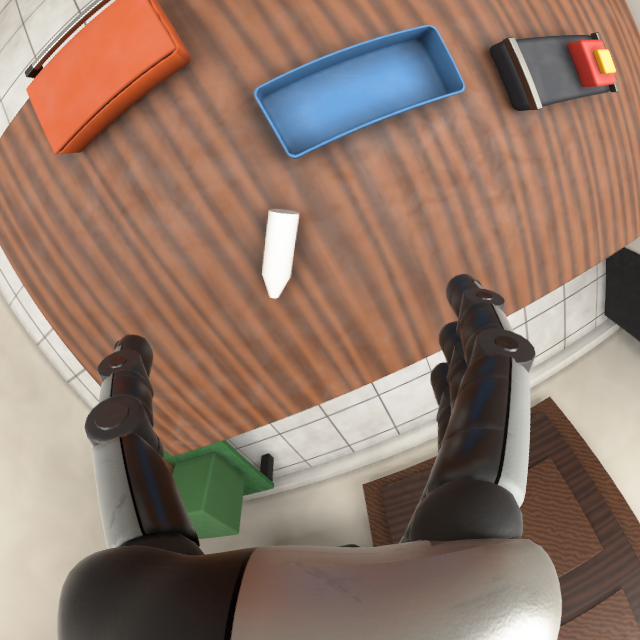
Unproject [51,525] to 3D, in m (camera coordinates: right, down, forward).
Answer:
(-1.340, 1.025, 0.899)

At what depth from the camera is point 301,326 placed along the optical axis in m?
0.443

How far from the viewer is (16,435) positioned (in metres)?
0.969

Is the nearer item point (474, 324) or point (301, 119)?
point (474, 324)

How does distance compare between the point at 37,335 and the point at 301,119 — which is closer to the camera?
the point at 301,119

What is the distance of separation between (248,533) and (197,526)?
0.639 meters

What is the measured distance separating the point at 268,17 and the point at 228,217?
0.266m

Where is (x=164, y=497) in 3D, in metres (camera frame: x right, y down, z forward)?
(-0.037, 0.043, 0.060)

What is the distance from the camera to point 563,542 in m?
0.743

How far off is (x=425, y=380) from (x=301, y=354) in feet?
4.150

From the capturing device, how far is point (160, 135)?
0.304m

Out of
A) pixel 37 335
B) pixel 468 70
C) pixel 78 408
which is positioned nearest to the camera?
pixel 468 70

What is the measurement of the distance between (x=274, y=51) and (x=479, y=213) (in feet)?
1.108

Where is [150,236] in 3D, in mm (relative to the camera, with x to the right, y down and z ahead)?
(-226, -111, 365)

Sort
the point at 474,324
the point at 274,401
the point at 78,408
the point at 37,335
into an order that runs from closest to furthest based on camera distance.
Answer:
the point at 474,324 < the point at 274,401 < the point at 37,335 < the point at 78,408

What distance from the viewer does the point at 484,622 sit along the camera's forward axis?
1.8 centimetres

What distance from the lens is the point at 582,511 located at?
0.789 m

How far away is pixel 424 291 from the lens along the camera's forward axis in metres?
0.428

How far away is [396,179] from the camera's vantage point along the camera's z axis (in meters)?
0.353

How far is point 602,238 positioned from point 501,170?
0.279 meters

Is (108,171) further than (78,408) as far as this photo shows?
No

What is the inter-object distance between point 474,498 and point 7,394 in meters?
1.944

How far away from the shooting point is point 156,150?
1.026 ft
